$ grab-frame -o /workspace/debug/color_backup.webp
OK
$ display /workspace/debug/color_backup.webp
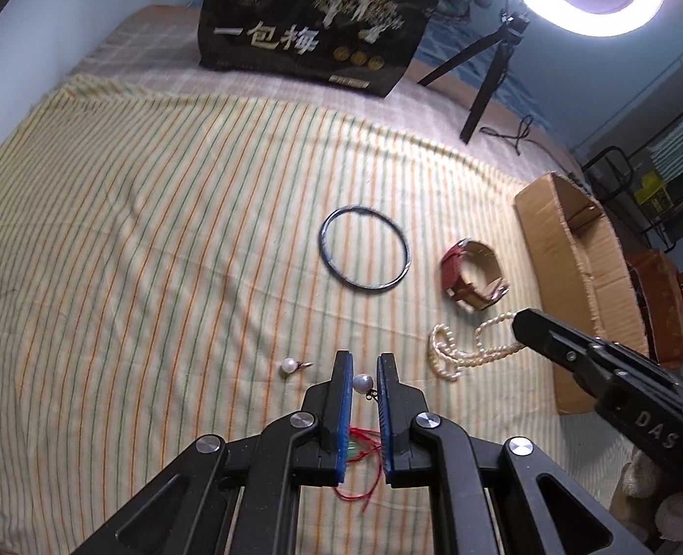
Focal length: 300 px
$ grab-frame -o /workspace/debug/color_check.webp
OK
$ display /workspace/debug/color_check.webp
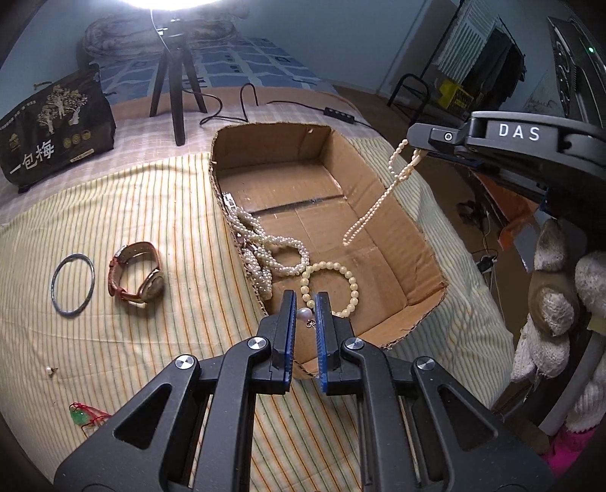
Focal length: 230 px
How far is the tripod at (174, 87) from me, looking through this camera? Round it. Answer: 25cm.
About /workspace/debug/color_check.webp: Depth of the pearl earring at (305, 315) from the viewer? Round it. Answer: It's 20cm away.
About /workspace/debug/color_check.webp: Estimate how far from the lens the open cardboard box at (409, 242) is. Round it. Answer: 24cm, roughly.
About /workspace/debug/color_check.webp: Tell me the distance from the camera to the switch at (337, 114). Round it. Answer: 46cm from the camera.
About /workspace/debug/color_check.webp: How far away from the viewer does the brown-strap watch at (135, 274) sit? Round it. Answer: I'd estimate 18cm.
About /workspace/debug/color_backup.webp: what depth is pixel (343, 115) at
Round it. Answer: I'd say 27cm.
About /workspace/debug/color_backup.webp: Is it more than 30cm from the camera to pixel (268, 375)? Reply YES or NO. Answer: NO.
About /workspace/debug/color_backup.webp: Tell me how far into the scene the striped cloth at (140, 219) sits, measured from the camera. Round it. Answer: Roughly 17cm from the viewpoint.
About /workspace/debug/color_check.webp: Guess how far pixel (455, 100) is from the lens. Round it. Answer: That's 150cm.
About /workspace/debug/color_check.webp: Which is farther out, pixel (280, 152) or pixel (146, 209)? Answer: Pixel (280, 152), by depth.
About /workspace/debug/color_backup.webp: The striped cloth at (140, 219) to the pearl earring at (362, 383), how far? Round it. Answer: Just about 17cm.
